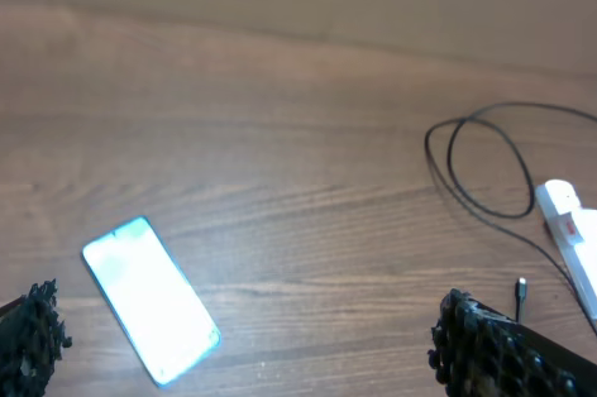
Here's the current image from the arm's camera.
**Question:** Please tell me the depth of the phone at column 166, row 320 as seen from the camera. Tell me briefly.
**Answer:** Looks like 0.411m.

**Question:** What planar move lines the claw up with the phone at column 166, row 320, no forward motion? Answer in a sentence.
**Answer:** Shift 0.086m left and 0.243m down.

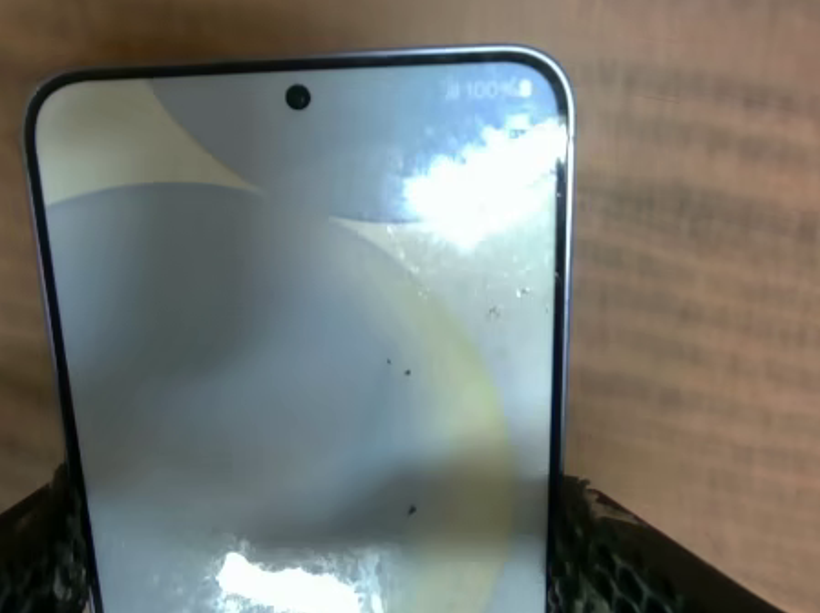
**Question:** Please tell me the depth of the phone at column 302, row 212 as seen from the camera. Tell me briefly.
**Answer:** Looks like 0.085m.

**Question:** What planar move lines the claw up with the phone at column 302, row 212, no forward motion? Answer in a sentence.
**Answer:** Shift 0.003m left and 0.047m up.

